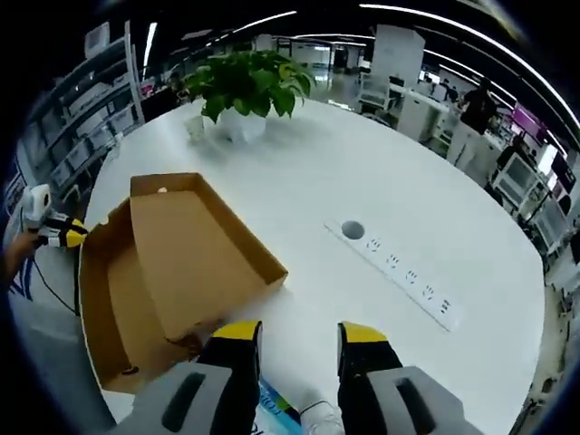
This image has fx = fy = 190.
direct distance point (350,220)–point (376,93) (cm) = 292
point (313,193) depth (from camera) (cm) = 38
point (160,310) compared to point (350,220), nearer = point (160,310)
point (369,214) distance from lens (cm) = 35
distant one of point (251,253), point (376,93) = point (376,93)
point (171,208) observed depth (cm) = 29
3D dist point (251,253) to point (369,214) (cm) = 23
